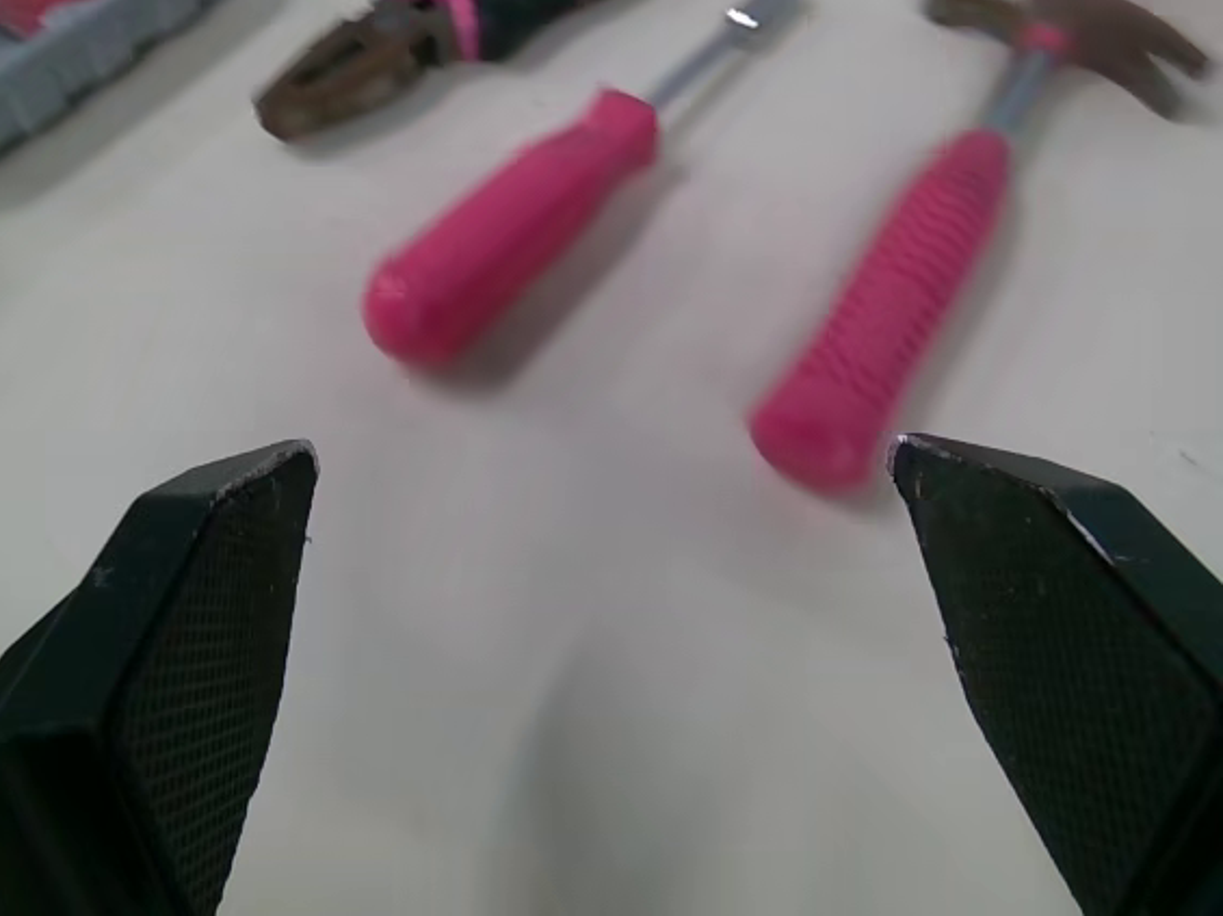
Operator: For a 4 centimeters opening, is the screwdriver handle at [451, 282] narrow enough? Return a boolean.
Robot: true
